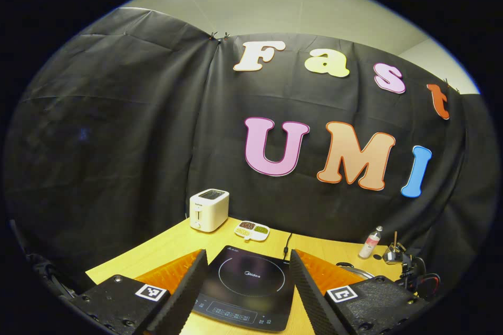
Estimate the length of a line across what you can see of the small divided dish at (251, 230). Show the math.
Actual size ~ 15.5 cm
Edges: (235, 227), (267, 236)
Apparent size = sqrt((267 - 235)**2 + (236 - 227)**2) = 33 px
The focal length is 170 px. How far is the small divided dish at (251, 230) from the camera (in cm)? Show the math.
Distance from the camera = focal length * actual size / apparent size = 170 * 15.5 / 33 = 79.8 cm
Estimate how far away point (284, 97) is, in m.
0.704
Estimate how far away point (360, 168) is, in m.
0.635
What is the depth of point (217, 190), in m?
0.846
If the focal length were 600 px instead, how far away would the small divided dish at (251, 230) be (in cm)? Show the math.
Distance from the camera = focal length * actual size / apparent size = 600 * 15.5 / 33 = 281.8 cm
